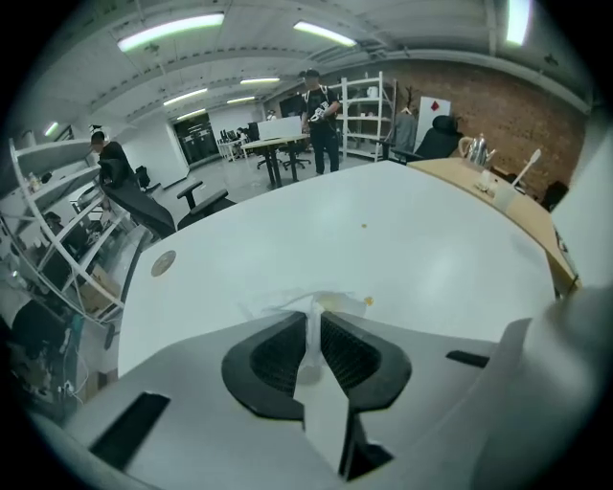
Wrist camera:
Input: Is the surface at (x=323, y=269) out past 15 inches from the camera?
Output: no
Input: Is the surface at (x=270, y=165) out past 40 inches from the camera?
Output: yes
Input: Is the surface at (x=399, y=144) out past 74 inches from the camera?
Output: yes
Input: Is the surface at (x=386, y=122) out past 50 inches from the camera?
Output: yes
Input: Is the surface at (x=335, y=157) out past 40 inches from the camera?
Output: yes
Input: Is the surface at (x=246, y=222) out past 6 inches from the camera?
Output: yes
